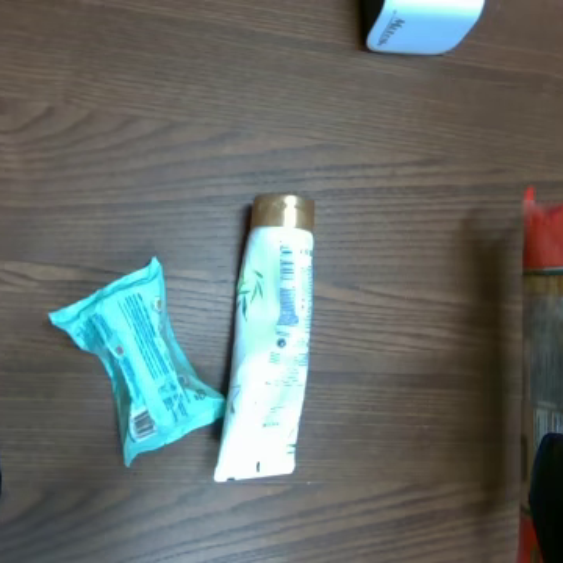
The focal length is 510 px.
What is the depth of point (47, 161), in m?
0.382
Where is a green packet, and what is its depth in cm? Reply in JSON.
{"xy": [118, 322], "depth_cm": 35.1}
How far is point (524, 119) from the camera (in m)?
0.480
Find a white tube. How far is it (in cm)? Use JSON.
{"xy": [277, 274], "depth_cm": 36.7}
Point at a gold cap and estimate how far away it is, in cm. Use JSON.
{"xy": [280, 210], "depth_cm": 37.4}
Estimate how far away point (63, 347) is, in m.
0.373
